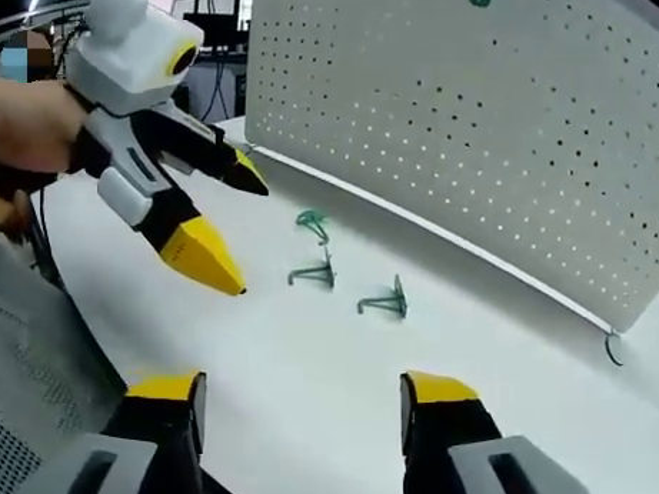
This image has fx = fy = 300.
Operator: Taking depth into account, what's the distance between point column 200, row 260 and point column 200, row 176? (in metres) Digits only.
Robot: 0.331
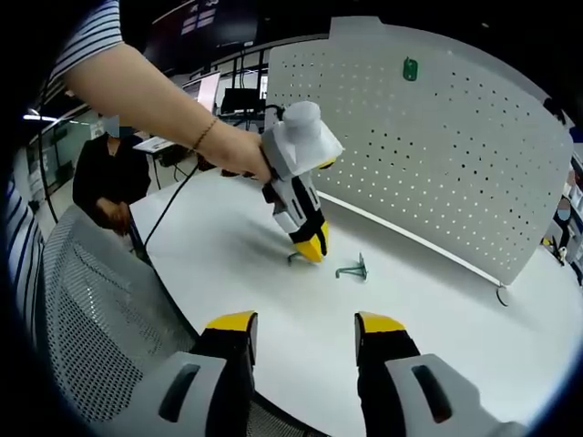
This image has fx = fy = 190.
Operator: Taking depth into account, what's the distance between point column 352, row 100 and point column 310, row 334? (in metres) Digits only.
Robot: 0.388
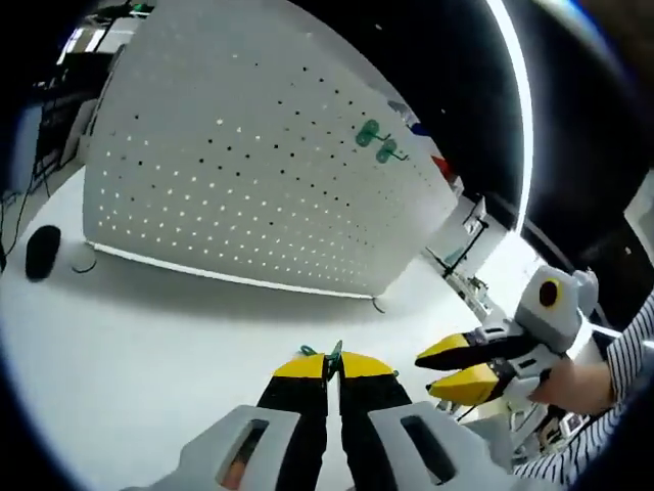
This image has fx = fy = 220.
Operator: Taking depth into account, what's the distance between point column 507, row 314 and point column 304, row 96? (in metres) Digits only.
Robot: 5.695
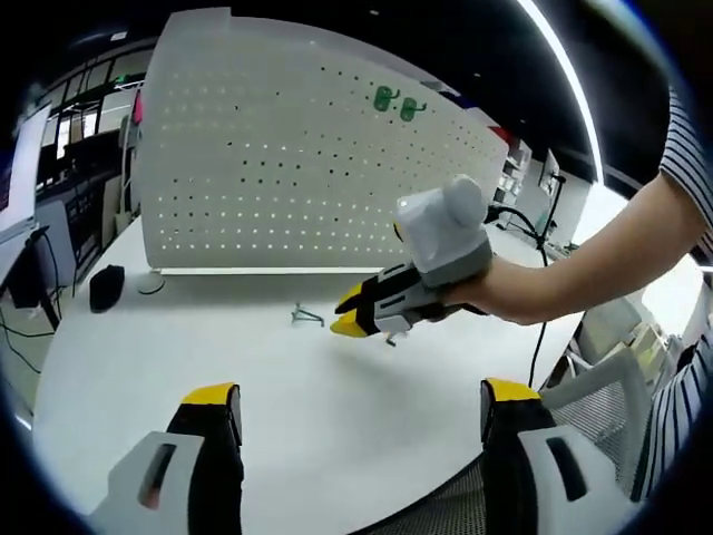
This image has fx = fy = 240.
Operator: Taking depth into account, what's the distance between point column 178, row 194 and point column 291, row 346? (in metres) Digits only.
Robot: 0.264
